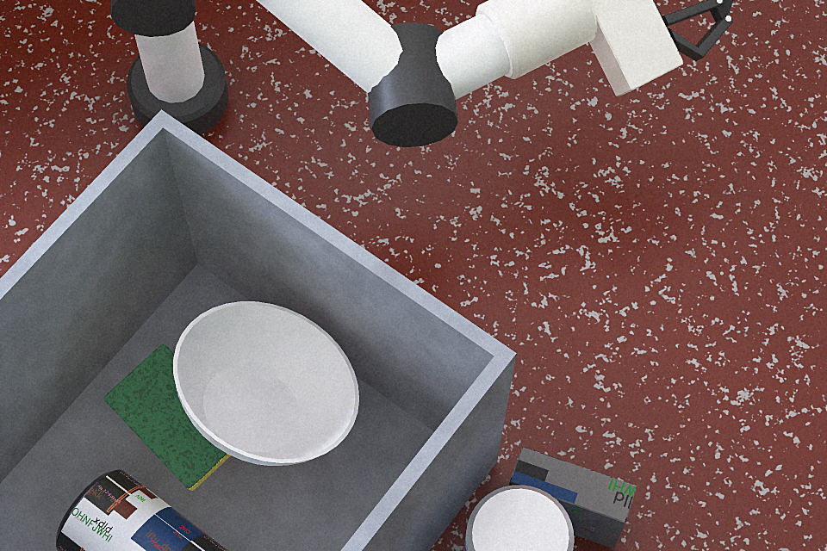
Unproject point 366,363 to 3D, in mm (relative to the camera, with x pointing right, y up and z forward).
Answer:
(-35, -67, 1227)

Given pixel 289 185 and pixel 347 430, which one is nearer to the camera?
pixel 347 430

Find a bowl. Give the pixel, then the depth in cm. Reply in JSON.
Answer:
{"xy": [264, 383], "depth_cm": 117.8}

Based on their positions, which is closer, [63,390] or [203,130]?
[63,390]

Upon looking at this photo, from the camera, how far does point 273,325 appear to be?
1.180m

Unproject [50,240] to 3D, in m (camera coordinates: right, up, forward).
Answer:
(-0.240, 0.023, 1.074)

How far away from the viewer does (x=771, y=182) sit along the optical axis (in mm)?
1348

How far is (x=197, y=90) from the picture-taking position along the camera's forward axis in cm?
133.7

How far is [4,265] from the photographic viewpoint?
1309 mm

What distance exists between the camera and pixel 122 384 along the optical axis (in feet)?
3.796

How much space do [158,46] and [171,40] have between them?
1.3 centimetres

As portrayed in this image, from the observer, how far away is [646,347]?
1284mm

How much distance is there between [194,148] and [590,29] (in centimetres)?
30.3

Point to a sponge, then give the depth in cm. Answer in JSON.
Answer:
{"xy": [164, 419], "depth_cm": 115.4}

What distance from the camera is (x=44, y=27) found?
140.5 cm

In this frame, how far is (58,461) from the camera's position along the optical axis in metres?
1.236

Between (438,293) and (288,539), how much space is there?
9.19 inches

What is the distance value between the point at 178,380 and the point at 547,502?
0.872ft

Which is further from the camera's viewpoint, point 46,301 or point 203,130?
point 203,130
